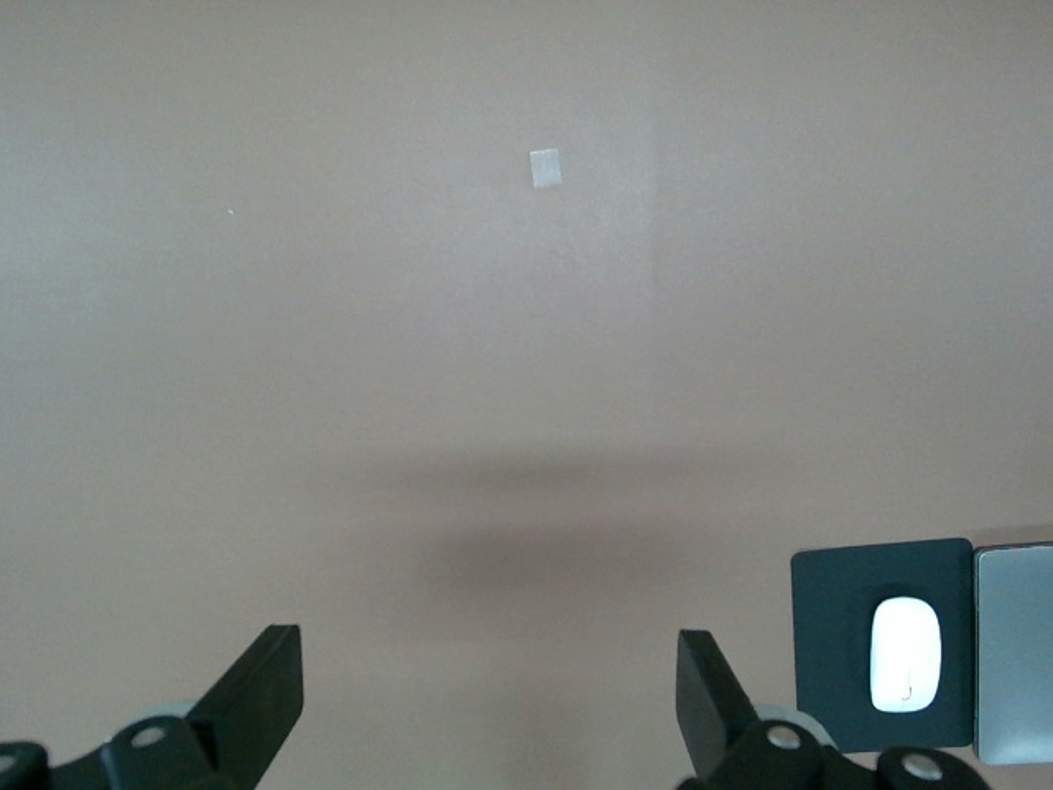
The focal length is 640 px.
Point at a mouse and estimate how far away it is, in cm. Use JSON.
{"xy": [905, 634], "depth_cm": 57.1}
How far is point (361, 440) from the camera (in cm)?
58.1
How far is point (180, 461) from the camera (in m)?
0.591
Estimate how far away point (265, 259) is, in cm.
56.1
